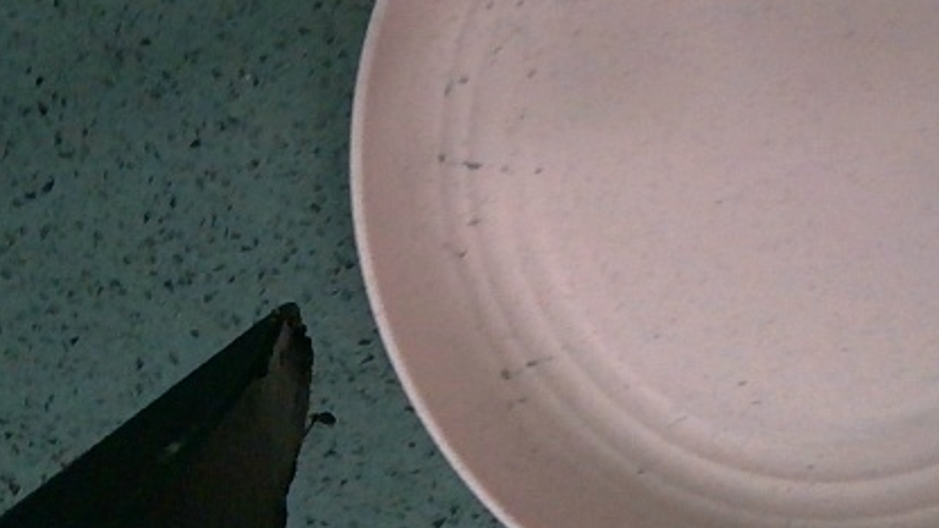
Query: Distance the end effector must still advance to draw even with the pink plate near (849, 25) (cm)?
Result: 13.0 centimeters
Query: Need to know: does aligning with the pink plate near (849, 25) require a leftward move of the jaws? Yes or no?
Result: no
